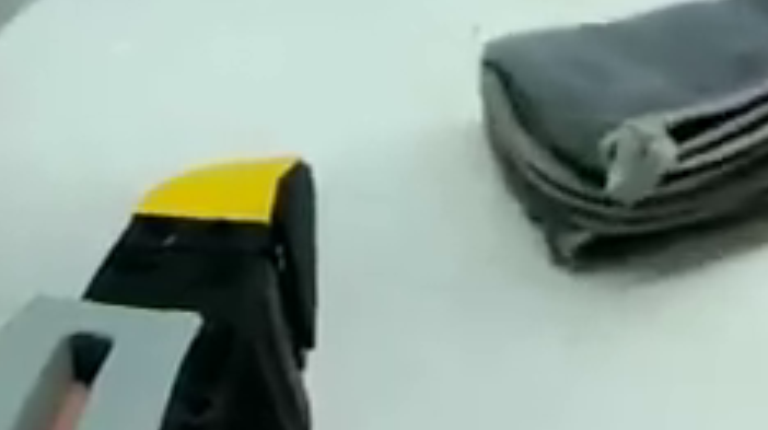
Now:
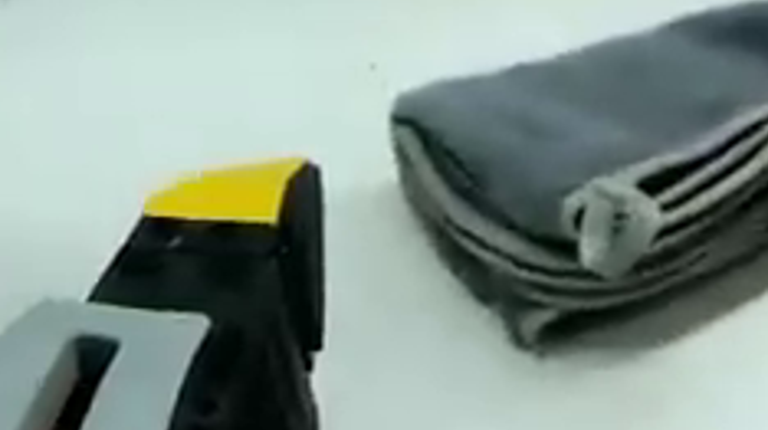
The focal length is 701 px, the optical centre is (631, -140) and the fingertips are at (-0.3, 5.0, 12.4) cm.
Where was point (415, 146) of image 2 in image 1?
[496, 85]
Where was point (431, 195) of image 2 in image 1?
[504, 128]
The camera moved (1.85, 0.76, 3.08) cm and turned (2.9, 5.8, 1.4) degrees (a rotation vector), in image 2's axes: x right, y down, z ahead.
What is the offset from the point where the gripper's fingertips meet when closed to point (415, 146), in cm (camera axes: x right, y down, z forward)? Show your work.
Same point in image 1: (496, 85)
Lens distortion: too large to triangulate
Estimated depth ≈ 26.6 cm
Right of the camera ≈ -9.0 cm
Down from the camera ≈ 12.0 cm
From the fingertips = (right, down, depth) - fingertips = (-9.0, 12.0, 26.6) - (-0.3, 5.0, 12.4) = (-8.7, 7.0, 14.2) cm
Between the fingers? no
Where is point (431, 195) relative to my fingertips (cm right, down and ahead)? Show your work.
Same point in image 1: (504, 128)
Lens distortion: too large to triangulate
Estimated depth ≈ 25.1 cm
Right of the camera ≈ -8.0 cm
Down from the camera ≈ 13.5 cm
From the fingertips = (right, down, depth) - fingertips = (-8.0, 13.5, 25.1) - (-0.3, 5.0, 12.4) = (-7.7, 8.5, 12.7) cm
Between the fingers? no
